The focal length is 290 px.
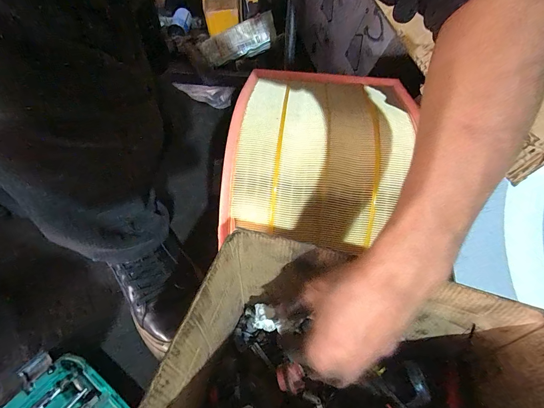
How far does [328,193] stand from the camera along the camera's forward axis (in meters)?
0.34

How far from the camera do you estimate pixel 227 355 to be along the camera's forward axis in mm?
359

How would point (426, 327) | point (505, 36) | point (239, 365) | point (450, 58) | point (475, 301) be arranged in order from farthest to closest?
point (239, 365), point (426, 327), point (475, 301), point (450, 58), point (505, 36)

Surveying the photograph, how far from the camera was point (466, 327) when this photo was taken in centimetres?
28.0

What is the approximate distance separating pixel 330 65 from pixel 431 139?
643 millimetres

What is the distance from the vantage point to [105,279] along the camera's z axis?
45.9 centimetres

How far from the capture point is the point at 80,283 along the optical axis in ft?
1.49

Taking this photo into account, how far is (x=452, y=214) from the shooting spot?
180mm

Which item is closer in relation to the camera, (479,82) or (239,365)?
(479,82)

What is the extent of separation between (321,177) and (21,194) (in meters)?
0.38

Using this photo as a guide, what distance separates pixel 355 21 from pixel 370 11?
0.06 m

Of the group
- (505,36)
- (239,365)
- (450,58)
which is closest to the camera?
(505,36)

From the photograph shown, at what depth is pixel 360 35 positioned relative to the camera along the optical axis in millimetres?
604

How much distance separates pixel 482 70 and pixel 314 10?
708mm

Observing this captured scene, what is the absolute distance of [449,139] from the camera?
17.4 cm

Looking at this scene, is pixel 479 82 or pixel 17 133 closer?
pixel 479 82

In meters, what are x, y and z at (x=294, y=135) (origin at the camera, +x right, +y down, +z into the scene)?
(0.028, -0.083, 0.350)

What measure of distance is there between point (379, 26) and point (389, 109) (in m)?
0.26

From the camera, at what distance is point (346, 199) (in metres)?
0.34

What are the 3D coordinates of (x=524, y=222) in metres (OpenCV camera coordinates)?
(0.367, 0.027, 0.410)

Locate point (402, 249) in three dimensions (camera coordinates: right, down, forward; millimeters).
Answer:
(85, 29, 185)

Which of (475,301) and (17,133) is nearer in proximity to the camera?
(475,301)

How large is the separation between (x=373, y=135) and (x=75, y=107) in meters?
0.43
